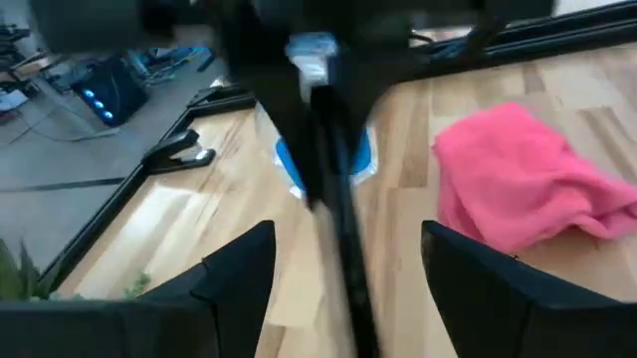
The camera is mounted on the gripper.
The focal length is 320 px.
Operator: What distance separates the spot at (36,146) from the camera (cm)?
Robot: ~386.7 cm
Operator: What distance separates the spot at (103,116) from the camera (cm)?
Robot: ~351.1 cm
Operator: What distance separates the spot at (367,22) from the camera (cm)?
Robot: ~12.3 cm
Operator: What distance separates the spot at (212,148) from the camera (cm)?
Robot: ~54.7 cm
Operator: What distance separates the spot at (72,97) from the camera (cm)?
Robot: ~346.3 cm
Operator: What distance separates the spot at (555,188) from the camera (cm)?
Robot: ~24.0 cm
